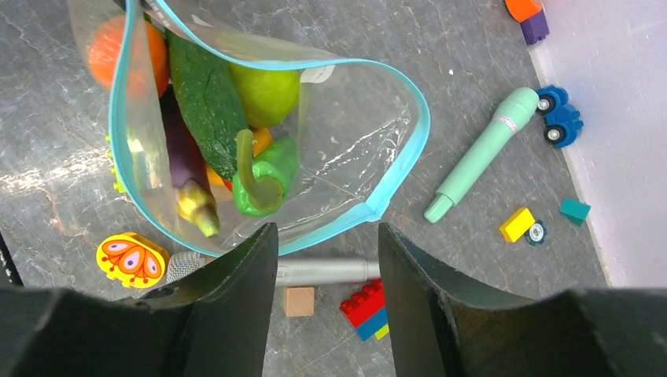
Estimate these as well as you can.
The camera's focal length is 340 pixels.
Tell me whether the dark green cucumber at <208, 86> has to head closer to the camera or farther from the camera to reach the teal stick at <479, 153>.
farther
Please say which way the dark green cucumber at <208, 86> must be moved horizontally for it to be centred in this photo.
right
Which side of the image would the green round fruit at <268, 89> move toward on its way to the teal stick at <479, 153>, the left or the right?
right
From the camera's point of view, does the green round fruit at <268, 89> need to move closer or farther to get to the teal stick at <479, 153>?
farther
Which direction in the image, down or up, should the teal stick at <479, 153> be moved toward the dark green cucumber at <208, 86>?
up
